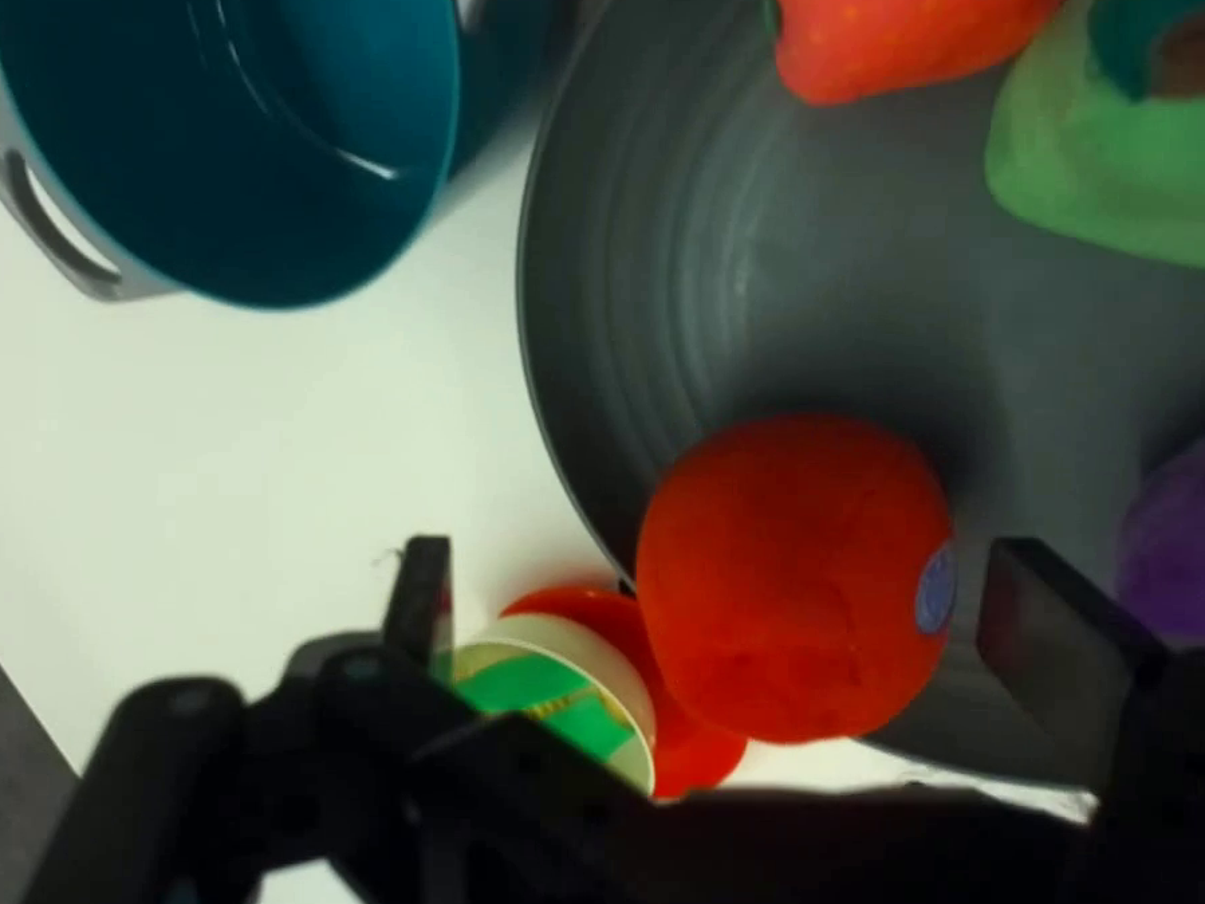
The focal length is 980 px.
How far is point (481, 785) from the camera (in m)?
0.089
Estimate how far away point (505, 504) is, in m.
0.337
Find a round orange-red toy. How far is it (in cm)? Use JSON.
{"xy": [795, 543], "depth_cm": 21.2}
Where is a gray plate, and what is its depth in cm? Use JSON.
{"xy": [778, 262], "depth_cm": 25.1}
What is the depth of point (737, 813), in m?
0.093
